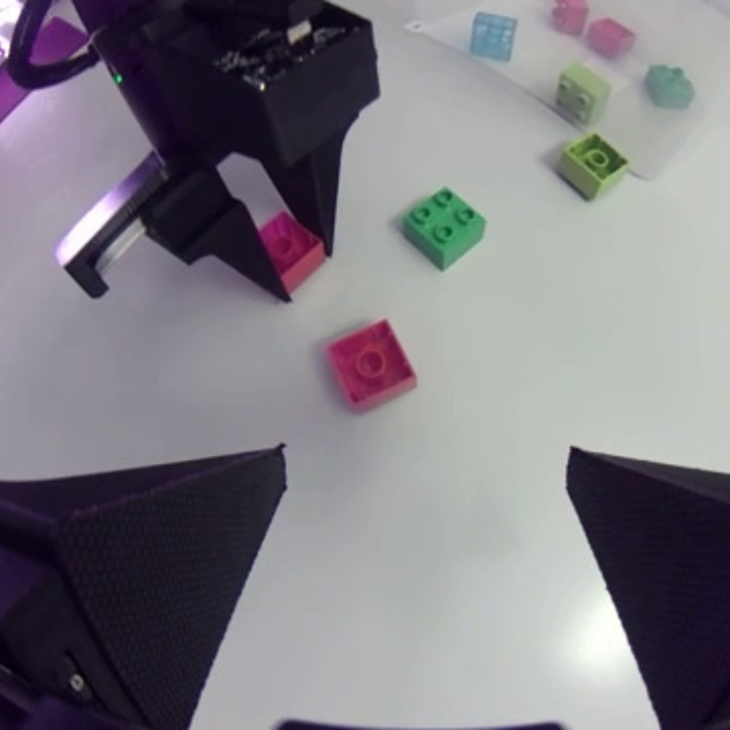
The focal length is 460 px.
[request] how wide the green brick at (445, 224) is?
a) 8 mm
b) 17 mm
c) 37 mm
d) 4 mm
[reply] c
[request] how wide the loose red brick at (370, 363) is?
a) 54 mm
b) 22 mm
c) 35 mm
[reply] c
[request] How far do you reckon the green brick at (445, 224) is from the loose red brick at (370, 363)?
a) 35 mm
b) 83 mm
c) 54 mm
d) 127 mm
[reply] b
